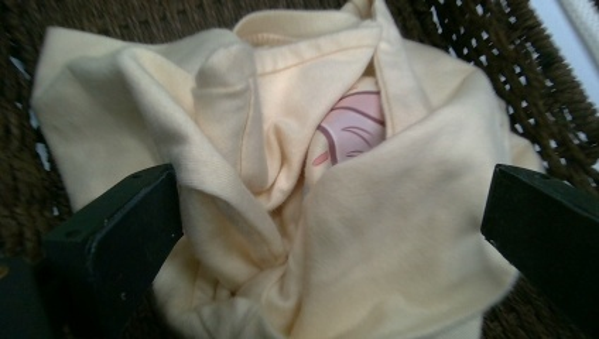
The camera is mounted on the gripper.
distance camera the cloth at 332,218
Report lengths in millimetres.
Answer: The range from the camera to the cloth at 332,218 is 103 millimeters.
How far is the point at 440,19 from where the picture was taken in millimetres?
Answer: The point at 440,19 is at a depth of 211 millimeters.
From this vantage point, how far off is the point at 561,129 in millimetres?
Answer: The point at 561,129 appears at a camera distance of 161 millimeters.
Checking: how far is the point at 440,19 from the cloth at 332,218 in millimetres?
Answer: The 3D distance between the point at 440,19 and the cloth at 332,218 comes to 184 millimeters.
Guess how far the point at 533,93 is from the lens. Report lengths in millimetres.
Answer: The range from the camera to the point at 533,93 is 169 millimeters.
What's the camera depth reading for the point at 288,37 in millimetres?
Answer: Looking through the camera, the point at 288,37 is about 169 millimeters away.
